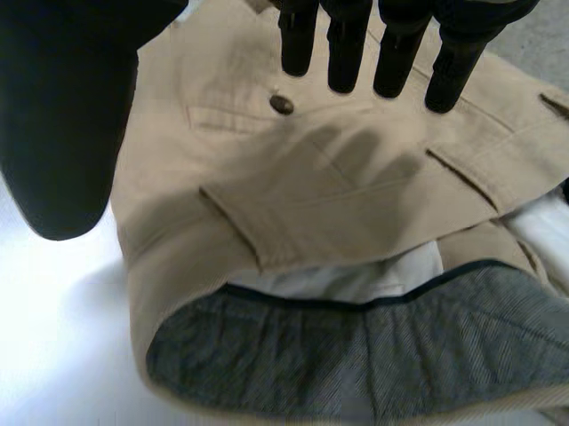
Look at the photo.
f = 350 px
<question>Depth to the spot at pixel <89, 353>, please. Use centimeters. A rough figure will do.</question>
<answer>22 centimeters</answer>
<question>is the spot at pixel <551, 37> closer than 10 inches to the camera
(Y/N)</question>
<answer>N</answer>
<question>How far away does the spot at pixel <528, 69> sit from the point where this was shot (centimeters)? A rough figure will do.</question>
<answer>60 centimeters</answer>
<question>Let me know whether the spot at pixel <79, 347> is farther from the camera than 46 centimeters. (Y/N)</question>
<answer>N</answer>
